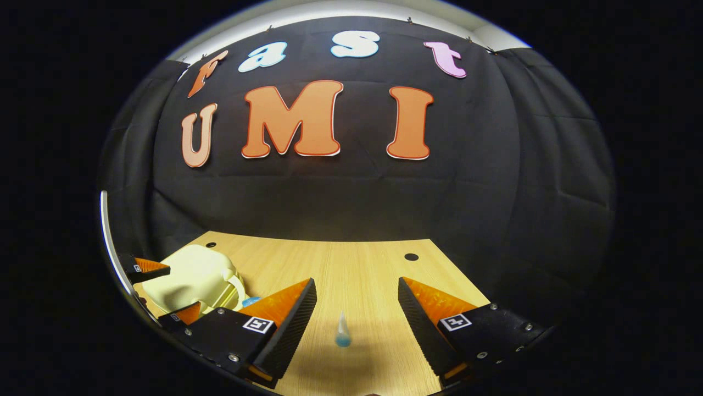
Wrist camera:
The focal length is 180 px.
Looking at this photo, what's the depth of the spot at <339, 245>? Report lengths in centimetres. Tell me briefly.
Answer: The camera is 67.0 cm from the spot at <339, 245>.
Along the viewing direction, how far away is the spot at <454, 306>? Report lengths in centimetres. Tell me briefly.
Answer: Maybe 8.4 cm.
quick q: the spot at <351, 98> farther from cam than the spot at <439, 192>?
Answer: nope
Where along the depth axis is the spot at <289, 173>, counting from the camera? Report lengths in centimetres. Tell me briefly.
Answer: Maybe 58.0 cm.
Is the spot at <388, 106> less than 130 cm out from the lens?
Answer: yep
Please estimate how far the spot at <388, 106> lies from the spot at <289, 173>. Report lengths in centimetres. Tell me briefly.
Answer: It's about 43.8 cm.
